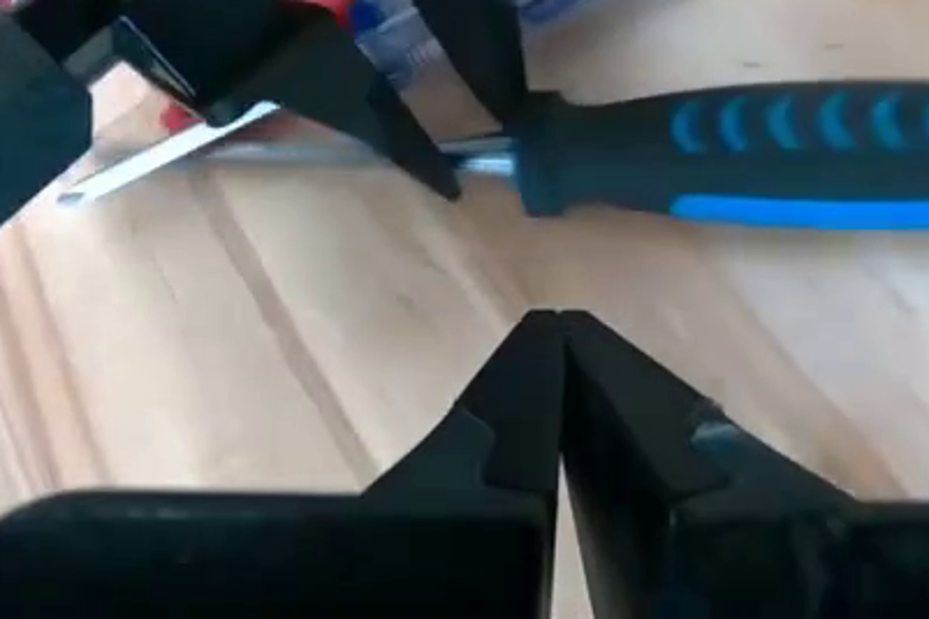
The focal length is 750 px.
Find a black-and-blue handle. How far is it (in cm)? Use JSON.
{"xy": [832, 154], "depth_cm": 16.5}
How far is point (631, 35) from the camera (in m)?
0.212
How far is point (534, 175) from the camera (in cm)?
19.1
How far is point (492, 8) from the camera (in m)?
0.193
